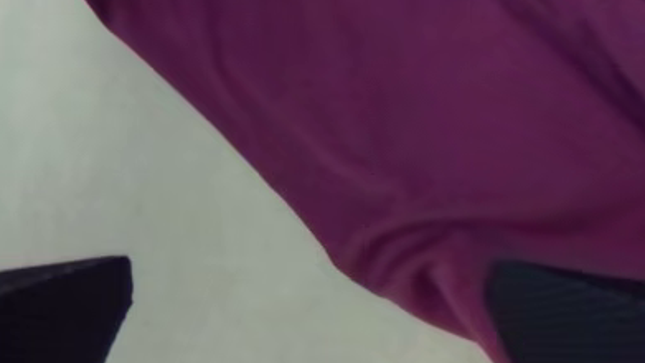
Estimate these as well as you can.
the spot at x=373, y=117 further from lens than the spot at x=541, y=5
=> yes
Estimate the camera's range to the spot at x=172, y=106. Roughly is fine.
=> 12 inches
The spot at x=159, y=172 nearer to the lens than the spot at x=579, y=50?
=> no
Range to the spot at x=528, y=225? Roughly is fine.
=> 8 inches
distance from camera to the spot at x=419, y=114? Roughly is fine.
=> 9 inches
